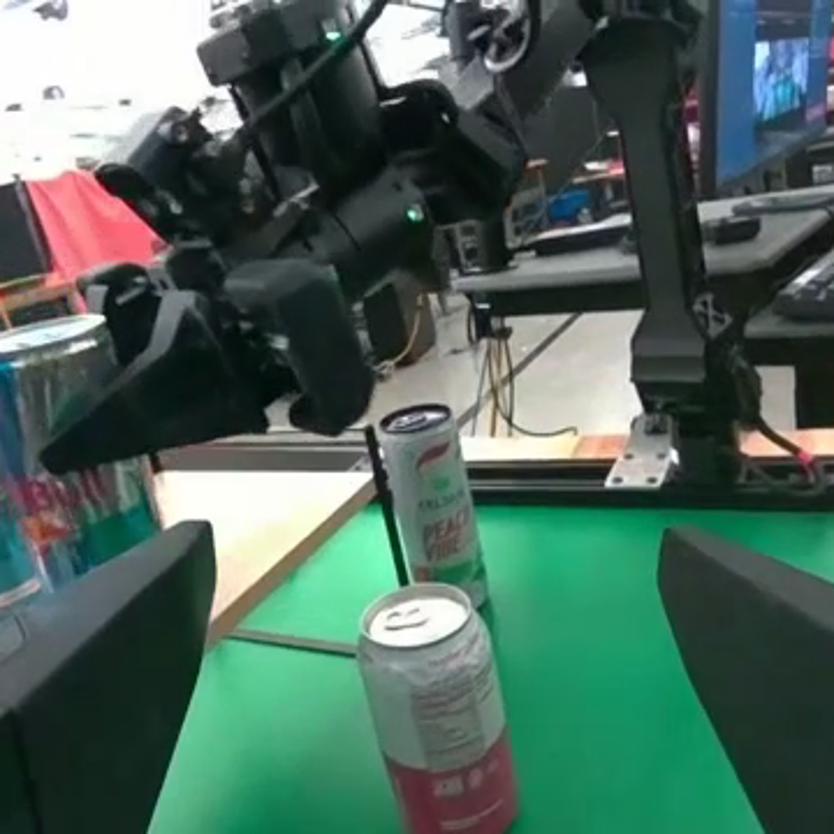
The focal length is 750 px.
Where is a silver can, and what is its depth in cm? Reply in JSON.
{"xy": [427, 668], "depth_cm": 34.0}
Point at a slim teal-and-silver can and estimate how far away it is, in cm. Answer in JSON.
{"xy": [89, 510], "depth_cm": 28.6}
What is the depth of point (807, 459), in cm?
61.6
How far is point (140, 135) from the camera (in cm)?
28.1
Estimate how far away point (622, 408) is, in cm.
295.6
